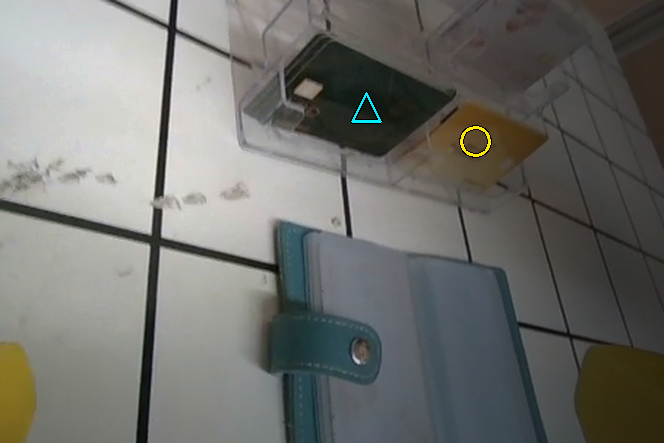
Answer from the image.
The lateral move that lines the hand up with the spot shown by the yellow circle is 97 mm to the right.
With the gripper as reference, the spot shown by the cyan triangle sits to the right.
